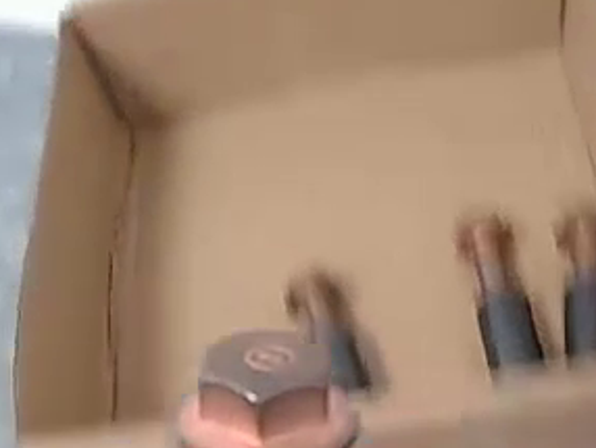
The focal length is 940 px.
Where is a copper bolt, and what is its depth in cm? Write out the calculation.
Pixel: (486, 238)
Endpoints: (463, 259), (514, 248)
Apparent span = √((514 − 463)² + (259 − 248)²) = 52 px
Real span ≈ 1.8 cm
Depth = focal length × real span ÷ apparent span = 940 × 1.8 ÷ 52 = 32.5 cm
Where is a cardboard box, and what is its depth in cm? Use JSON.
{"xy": [267, 115], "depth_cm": 39.2}
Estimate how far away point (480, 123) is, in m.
0.366
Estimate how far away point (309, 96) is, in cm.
39.1
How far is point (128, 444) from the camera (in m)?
0.252
